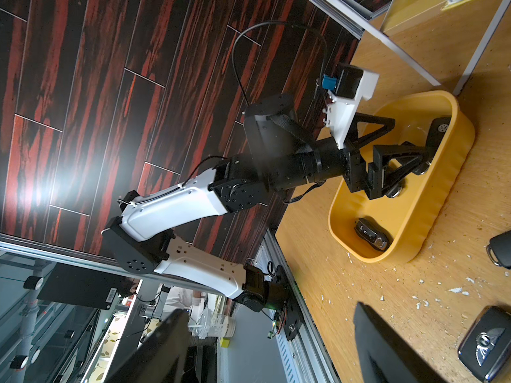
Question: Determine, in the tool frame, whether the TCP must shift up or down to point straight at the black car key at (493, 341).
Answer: down

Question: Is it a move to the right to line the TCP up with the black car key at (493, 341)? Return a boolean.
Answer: true

